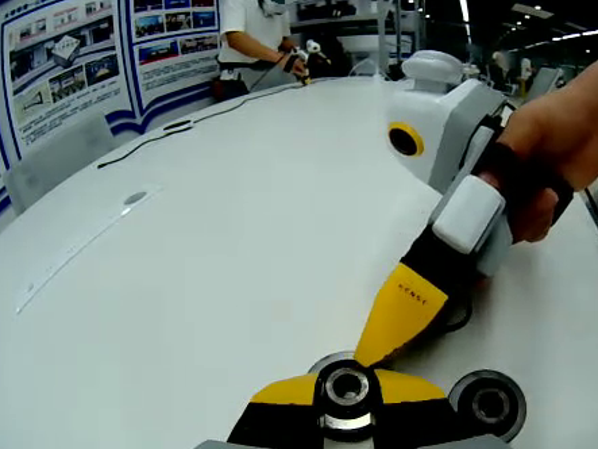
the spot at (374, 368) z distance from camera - 122 millimeters
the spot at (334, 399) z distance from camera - 103 millimeters
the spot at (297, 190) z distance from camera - 320 millimeters
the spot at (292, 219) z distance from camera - 269 millimeters
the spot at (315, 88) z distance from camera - 1130 millimeters
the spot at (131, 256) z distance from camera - 260 millimeters
